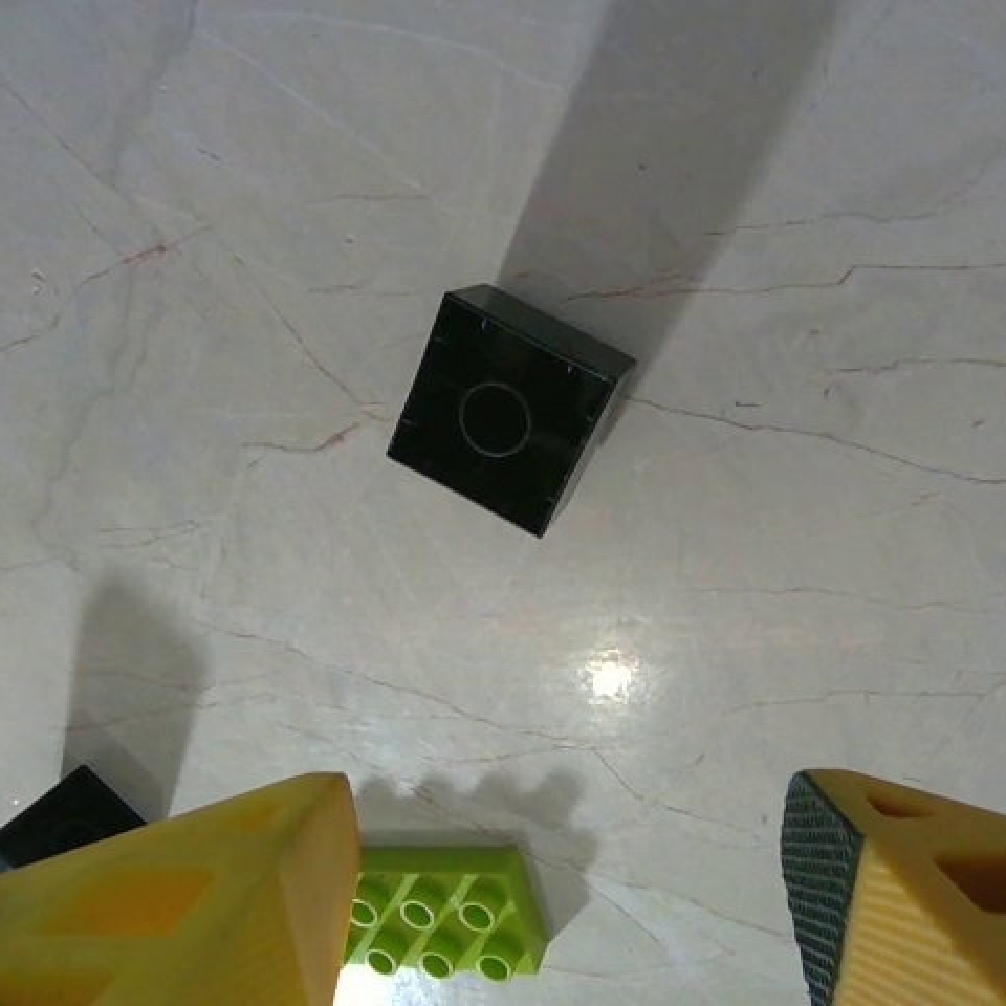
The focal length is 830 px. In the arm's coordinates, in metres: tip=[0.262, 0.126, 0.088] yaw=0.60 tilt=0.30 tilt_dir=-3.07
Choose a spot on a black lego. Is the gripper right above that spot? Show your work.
Black lego: at (512, 411)
Going straight down, the gripper lands at: (670, 565)
Offset right in the image ≈ -0.024 m
Offset up in the image ≈ 0.034 m
Image right, in the arm's axes = (cos(yaw), sin(yaw)) = (cos(0.60), sin(0.60)) = (0.825, 0.565)
Image up, in the arm's axes = (-sin(yaw), cos(yaw)) = (-0.565, 0.825)
Move = offset right * image right + offset up * image up = -0.024 * (0.825, 0.565) + 0.034 * (-0.565, 0.825) = (-0.039, 0.014) m
Target = tip + move = (0.262, 0.126) + (-0.039, 0.014) = (0.223, 0.140) m
Distance to move = sqrt((-0.039)^2 + 0.014^2) = 0.041 m
Lined up (within 0.02 m)? 0.041 >= 0.02, so no
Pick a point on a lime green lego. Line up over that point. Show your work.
Lime green lego: at (441, 912)
Going straight down, the gripper lands at: (670, 565)
Offset right in the image ≈ -0.052 m
Offset up in the image ≈ -0.094 m
Image right, in the arm's axes = (cos(yaw), sin(yaw)) = (cos(0.60), sin(0.60)) = (0.825, 0.565)
Image up, in the arm's axes = (-sin(yaw), cos(yaw)) = (-0.565, 0.825)
Move = offset right * image right + offset up * image up = -0.052 * (0.825, 0.565) + (-0.094) * (-0.565, 0.825) = (0.010, -0.107) m
Target = tip + move = (0.262, 0.126) + (0.010, -0.107) = (0.272, 0.019) m
Distance to move = sqrt(0.010^2 + (-0.107)^2) = 0.107 m
Lined up before moving (within 0.02 m)? 0.107 >= 0.02, so no
